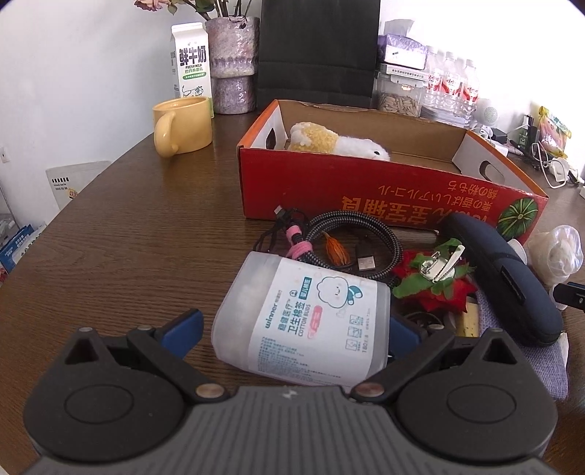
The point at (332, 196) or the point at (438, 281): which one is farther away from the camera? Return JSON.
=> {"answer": "point at (332, 196)"}
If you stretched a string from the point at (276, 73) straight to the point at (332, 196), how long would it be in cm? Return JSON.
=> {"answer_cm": 44.4}
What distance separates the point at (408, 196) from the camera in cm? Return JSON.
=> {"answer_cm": 22.1}
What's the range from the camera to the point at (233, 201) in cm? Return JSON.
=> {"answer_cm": 28.3}
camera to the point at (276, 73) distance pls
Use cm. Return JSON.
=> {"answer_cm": 51.6}
